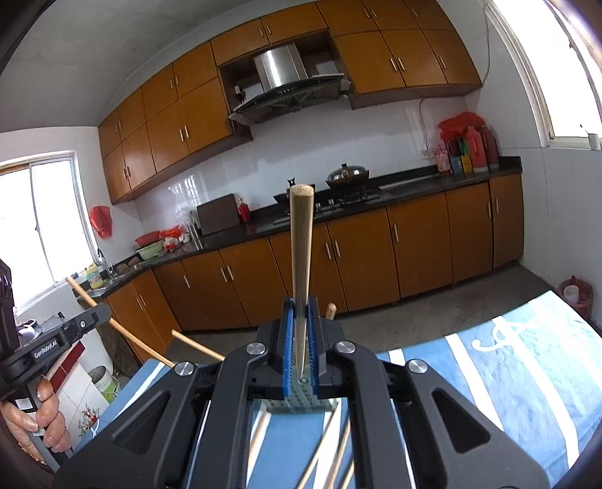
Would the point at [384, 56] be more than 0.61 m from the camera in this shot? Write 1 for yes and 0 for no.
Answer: 1
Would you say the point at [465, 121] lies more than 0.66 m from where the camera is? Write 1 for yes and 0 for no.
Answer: 1
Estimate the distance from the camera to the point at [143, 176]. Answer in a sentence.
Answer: It's about 1.73 m away.
